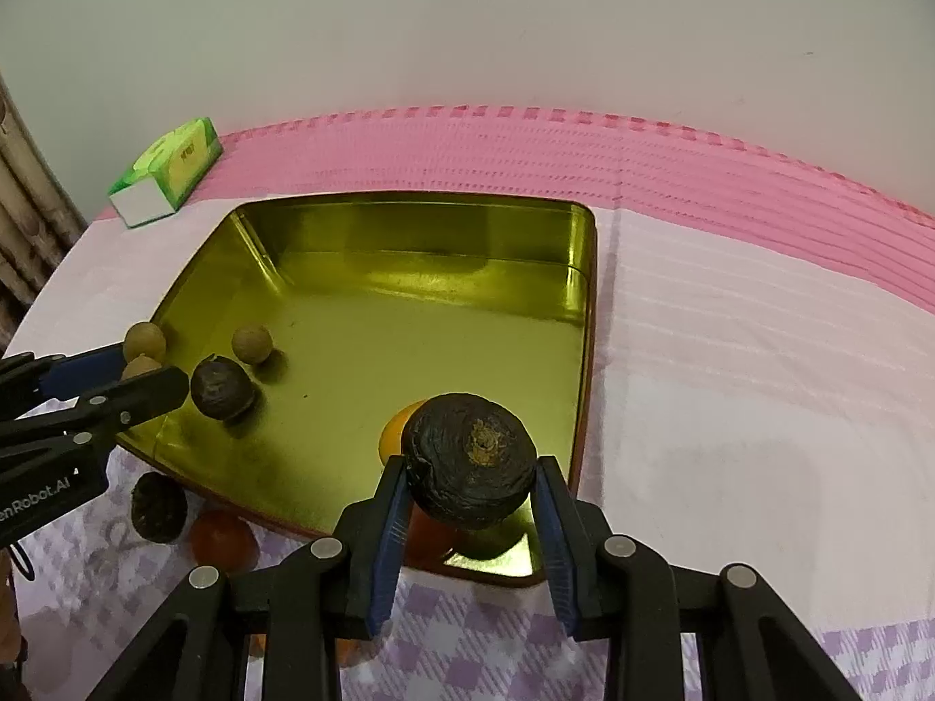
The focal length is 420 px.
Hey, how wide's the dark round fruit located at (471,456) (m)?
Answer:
0.035 m
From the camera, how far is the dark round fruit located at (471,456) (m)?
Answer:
0.110 m
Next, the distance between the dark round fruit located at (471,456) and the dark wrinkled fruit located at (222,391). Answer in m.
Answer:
0.158 m
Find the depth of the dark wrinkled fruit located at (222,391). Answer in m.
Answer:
0.196 m
